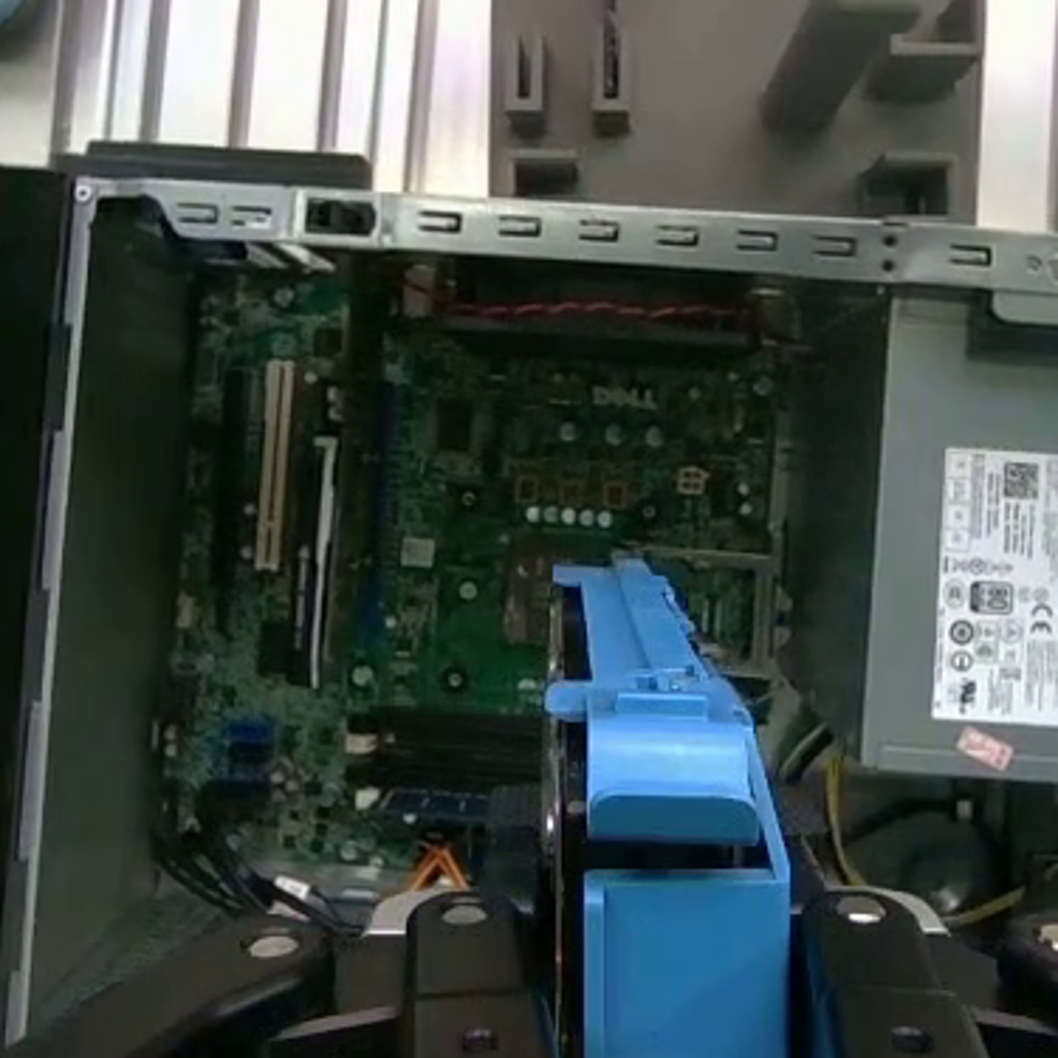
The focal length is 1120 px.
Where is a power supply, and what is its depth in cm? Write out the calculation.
Position in the image: (1005, 565)
Opposite edges: (959, 772), (993, 322)
Apparent size = √((993 − 959)² + (772 − 322)²) = 451 px
True size ≈ 12.9 cm
Depth = focal length × true size ÷ apparent size = 1120 × 12.9 ÷ 451 = 32.0 cm
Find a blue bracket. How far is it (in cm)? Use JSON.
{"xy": [658, 819], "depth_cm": 12.1}
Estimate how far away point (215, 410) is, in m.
0.469
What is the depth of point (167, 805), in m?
0.455
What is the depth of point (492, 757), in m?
0.455
